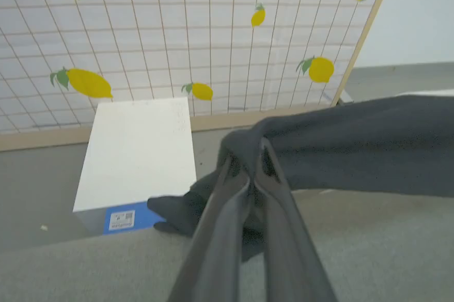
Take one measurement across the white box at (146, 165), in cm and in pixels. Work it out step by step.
Real span ≈ 22.5 cm
Opposite edges: (82, 170), (194, 162)
Span in the image = √((194 − 82)² + (170 − 162)²) = 112 px
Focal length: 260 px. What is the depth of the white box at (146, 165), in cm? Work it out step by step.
Distance from the camera = focal length × real span / span in the image = 260 × 22.5 / 112 = 52.2 cm
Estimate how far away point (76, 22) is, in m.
0.487
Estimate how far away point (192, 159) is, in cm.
54.4
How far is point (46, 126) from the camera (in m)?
0.647
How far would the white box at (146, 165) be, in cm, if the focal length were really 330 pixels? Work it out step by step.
Distance from the camera = focal length × real span / span in the image = 330 × 22.5 / 112 = 66.3 cm
